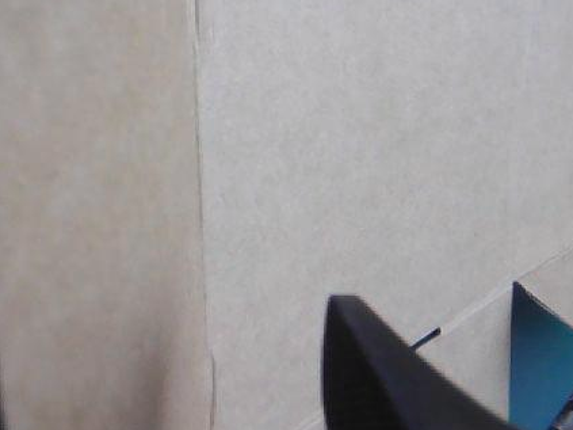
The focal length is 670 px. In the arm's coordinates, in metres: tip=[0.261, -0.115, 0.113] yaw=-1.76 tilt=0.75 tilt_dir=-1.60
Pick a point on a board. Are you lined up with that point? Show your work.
Board: at (350, 84)
Where the gripper would land if lowered straight down: (86, 281)
Offset right in the picture ≈ 0.097 m
Offset up in the picture ≈ 0.034 m
Picture right, in the arm's axes = (cos(yaw), sin(yaw)) = (cos(-1.76), sin(-1.76)) = (-0.188, -0.982)
Picture up, in the arm's axes = (-sin(yaw), cos(yaw)) = (0.982, -0.188)
Move = offset right * picture right + offset up * picture up = 0.097 * (-0.188, -0.982) + 0.034 * (0.982, -0.188) = (0.015, -0.102) m
Target = tip + move = (0.261, -0.115) + (0.015, -0.102) = (0.276, -0.217) m
Length of the move = sqrt(0.015^2 + (-0.102)^2) = 0.103 m
Lined up (within 0.02 m)? 0.103 >= 0.02, so no
